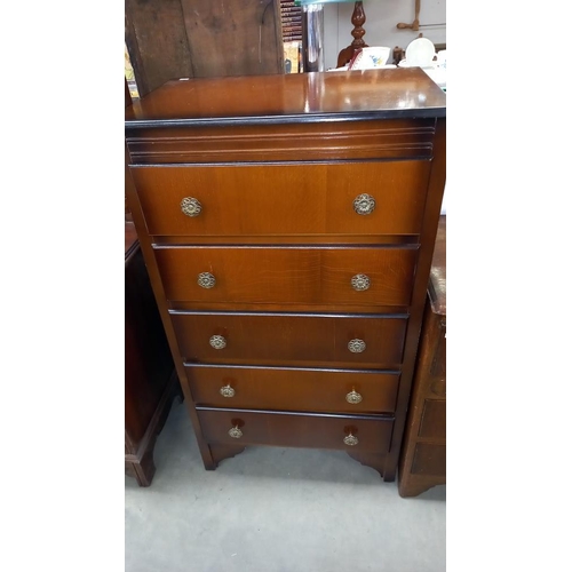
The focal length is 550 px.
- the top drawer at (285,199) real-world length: 62 cm
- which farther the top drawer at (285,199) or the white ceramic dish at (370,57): the white ceramic dish
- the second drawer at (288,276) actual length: 60 cm
